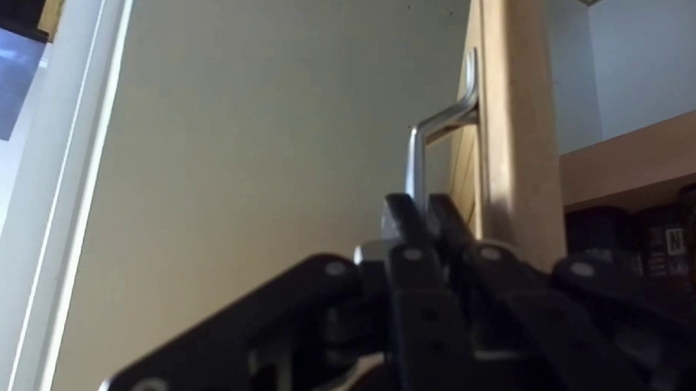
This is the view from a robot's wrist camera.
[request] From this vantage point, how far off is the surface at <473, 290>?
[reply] 12.8 cm
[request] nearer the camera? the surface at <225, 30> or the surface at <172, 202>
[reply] the surface at <172, 202>
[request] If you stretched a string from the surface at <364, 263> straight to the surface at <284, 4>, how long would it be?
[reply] 42.5 cm
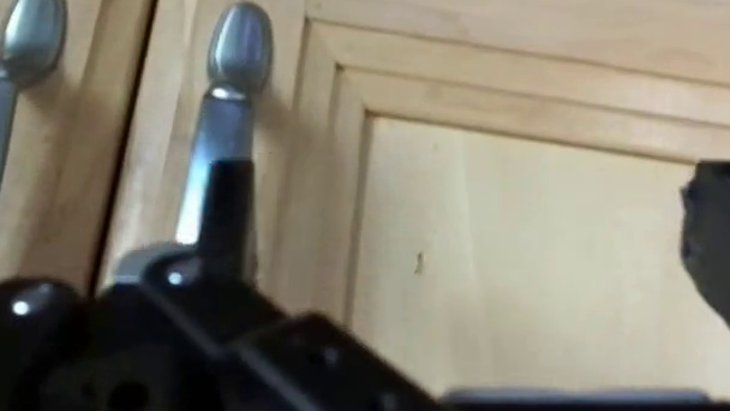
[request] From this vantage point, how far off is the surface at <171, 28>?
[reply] 21.8 cm
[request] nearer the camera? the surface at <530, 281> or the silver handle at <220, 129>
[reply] the silver handle at <220, 129>
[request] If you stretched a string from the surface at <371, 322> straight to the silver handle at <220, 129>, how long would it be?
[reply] 6.1 cm
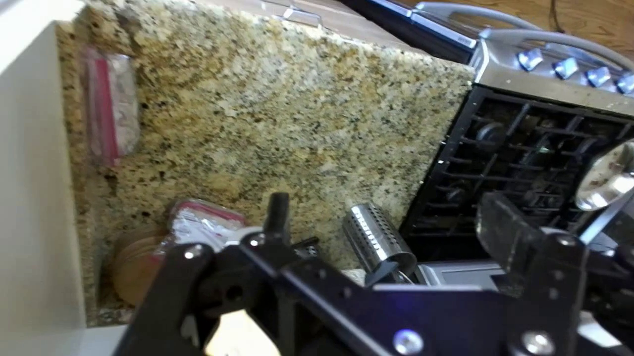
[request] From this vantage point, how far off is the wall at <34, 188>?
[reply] 38.6 cm
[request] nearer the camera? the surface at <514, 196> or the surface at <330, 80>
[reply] the surface at <330, 80>
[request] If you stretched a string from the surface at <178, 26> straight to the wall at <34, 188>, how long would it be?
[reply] 32.0 cm
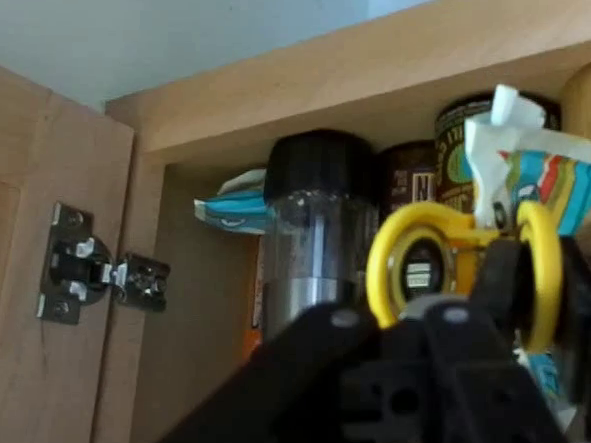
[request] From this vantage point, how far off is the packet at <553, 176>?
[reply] 17.9 cm
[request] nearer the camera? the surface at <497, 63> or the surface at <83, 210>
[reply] the surface at <497, 63>
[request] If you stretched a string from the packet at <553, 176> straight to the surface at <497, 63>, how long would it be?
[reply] 14.0 cm
